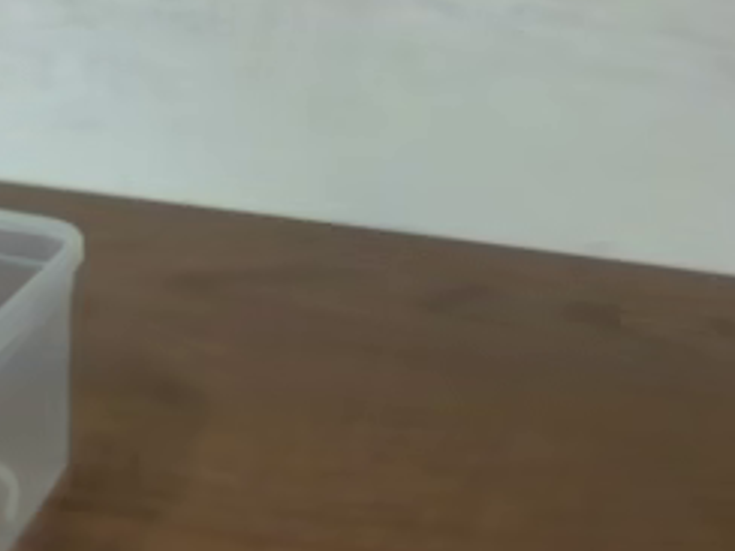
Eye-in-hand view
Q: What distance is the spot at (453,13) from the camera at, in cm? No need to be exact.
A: Somewhere near 55 cm.
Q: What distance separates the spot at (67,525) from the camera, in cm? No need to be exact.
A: The depth is 36 cm.
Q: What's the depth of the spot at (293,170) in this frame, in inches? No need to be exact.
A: The spot at (293,170) sits about 24 in away.
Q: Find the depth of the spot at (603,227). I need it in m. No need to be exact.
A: 0.60 m or so.
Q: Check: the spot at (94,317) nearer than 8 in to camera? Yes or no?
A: No
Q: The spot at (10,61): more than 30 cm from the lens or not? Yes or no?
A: Yes
